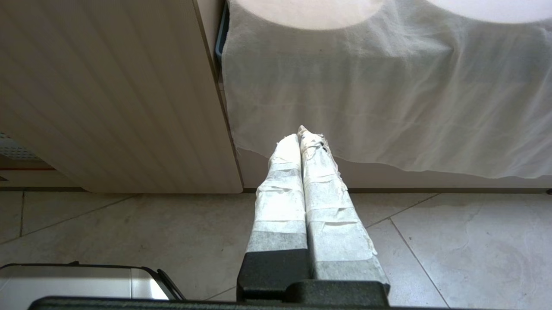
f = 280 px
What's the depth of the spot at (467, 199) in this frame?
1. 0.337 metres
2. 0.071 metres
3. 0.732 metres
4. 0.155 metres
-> 3
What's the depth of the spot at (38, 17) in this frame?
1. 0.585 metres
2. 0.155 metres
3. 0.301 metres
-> 3
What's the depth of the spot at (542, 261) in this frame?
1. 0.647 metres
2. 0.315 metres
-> 1
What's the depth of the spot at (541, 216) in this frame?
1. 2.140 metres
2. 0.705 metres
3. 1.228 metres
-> 2
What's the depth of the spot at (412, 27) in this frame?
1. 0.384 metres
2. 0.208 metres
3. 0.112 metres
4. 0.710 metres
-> 1
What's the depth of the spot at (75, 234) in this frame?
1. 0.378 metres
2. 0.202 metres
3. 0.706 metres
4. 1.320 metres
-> 3
